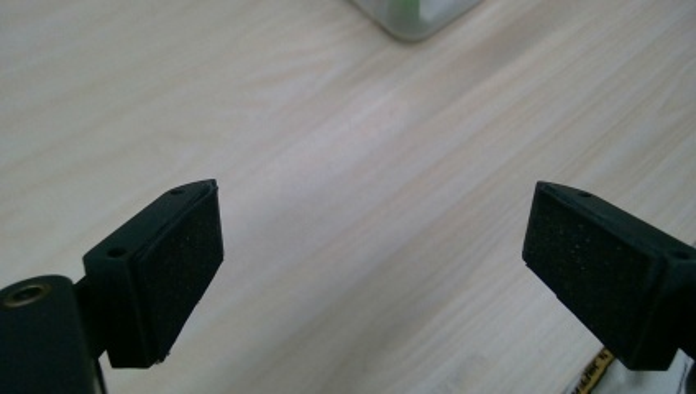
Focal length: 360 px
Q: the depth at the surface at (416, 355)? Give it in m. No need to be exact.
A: Around 0.18 meters.
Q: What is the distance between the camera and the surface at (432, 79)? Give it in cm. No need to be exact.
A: About 25 centimeters from the camera.
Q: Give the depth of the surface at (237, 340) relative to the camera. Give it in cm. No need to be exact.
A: The depth is 18 centimeters.
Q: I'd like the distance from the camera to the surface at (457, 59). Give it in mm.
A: I'd say 258 millimeters.
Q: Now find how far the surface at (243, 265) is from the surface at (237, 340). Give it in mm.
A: ~39 millimeters
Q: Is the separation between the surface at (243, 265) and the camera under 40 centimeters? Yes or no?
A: yes
